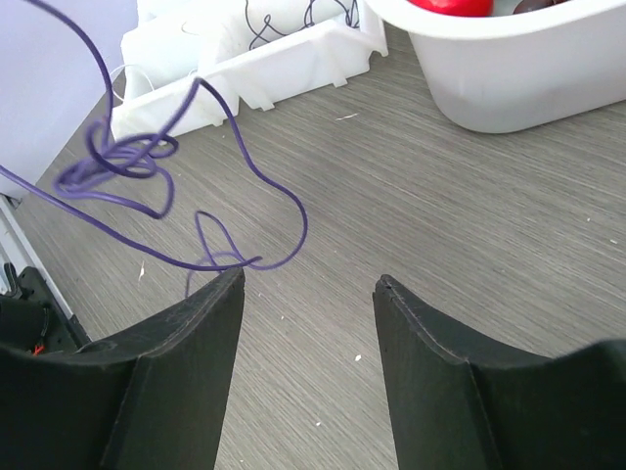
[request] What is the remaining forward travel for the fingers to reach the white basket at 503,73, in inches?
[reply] 5.8 in
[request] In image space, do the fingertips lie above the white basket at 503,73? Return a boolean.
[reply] false
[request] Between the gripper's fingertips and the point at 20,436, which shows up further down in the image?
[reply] the point at 20,436
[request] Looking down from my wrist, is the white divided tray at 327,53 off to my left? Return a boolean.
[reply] false
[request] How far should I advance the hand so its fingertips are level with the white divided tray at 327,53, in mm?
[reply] 293 mm
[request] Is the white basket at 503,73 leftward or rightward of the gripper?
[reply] right
